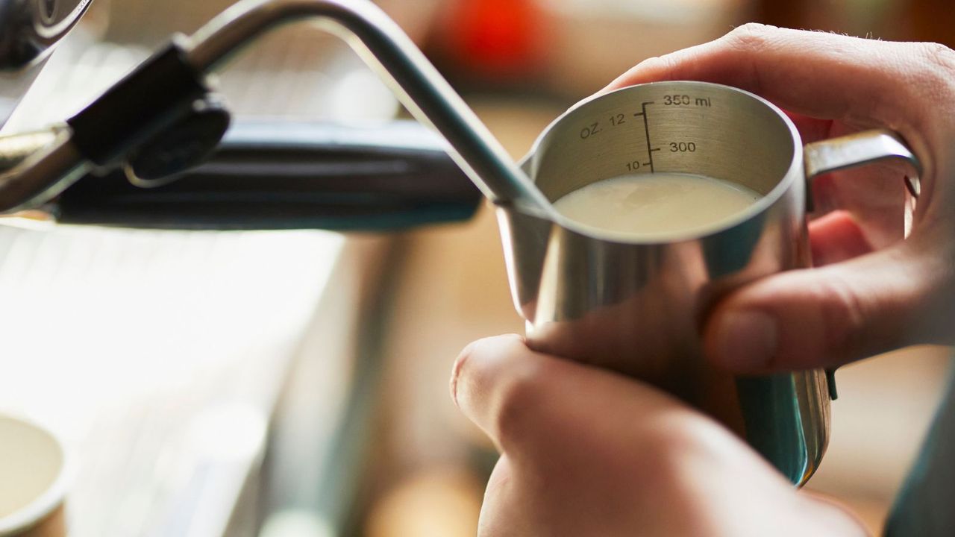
**Report the depth value at the stainless steel milk pitcher at (678, 271).
[a] 216.1 cm
[b] 116.8 cm
[c] 34.1 cm
[d] 63.1 cm**
c

**Tell me the distance from the viewpoint to the pitcher handle at (856, 158).
[a] 75.6 cm
[b] 36.8 cm**
b

**What's the depth to pixel (462, 130)?
[a] 35.0 cm
[b] 69.4 cm
[c] 273.5 cm
[d] 137.8 cm**
a

**Can you tell if pixel (580, 418) is more than 20 cm away from the camera?
[a] Yes
[b] No**
a

**how far is it the pitcher handle at (856, 158) to the pitcher spout at (524, 254)
[a] 27.2 cm
[b] 9.0 cm
[c] 15.6 cm
[d] 5.2 cm**
b

